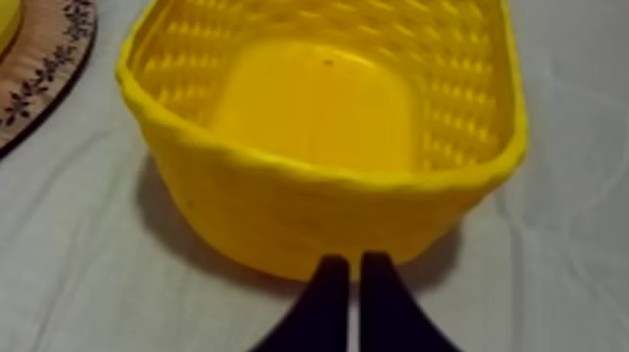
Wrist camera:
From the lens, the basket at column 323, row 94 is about 38.0 cm away.
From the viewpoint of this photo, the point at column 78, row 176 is 30.8 cm away.
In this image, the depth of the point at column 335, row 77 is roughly 39.4 cm.
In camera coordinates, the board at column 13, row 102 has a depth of 32.1 cm.
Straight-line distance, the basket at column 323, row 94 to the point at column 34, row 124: 19.0 cm.
